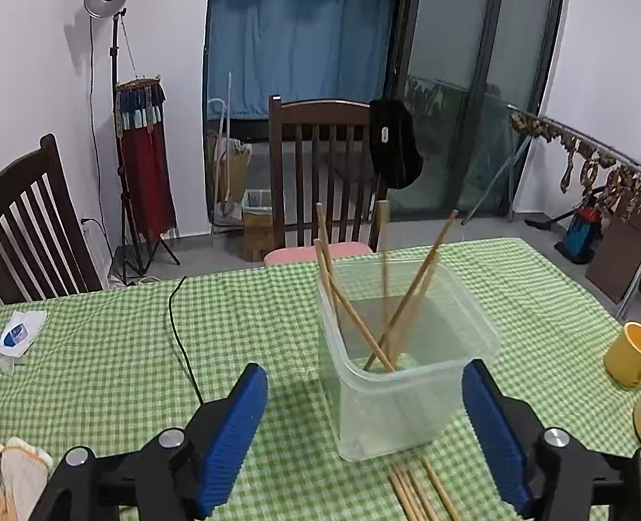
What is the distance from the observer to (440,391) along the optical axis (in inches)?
11.22

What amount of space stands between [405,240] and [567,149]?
1.293m

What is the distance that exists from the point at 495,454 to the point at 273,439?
34.8 centimetres

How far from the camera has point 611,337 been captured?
1.693 feet

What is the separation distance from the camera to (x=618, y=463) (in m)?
0.055

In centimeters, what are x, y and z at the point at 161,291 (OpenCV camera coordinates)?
(-28.0, 5.1, 57.4)

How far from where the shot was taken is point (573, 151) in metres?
1.773

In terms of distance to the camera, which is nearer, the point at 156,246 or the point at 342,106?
the point at 342,106

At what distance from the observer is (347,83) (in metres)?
2.840

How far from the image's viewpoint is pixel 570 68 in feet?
6.211

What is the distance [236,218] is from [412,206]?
1254mm

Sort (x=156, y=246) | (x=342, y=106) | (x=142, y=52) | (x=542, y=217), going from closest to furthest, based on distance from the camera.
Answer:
1. (x=342, y=106)
2. (x=142, y=52)
3. (x=156, y=246)
4. (x=542, y=217)

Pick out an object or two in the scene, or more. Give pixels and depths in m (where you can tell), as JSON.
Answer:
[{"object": "clear plastic container", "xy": [407, 397]}, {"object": "black cable", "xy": [182, 344]}, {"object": "yellow mug", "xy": [634, 353], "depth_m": 0.393}]

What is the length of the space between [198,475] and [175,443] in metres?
0.011

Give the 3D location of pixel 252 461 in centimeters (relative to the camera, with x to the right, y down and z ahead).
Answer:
(-8.2, 22.2, 34.5)

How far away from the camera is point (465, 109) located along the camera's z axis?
2.106m

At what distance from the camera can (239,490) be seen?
0.314 meters

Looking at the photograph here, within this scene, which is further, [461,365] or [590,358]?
[590,358]
